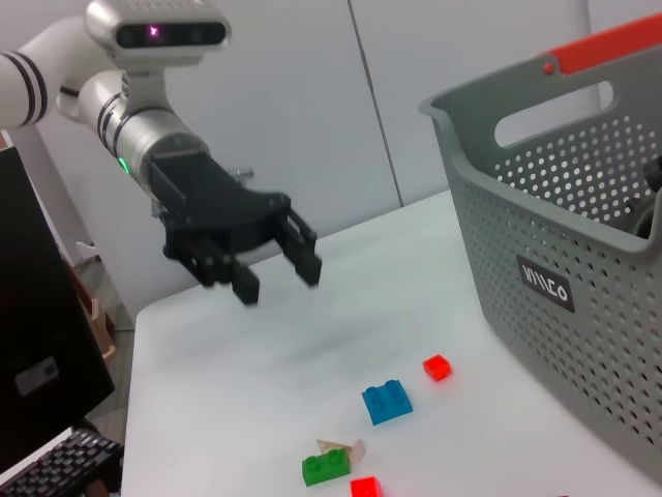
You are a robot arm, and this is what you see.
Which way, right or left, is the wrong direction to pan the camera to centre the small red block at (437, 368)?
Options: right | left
left
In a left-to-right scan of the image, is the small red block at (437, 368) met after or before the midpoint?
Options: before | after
after
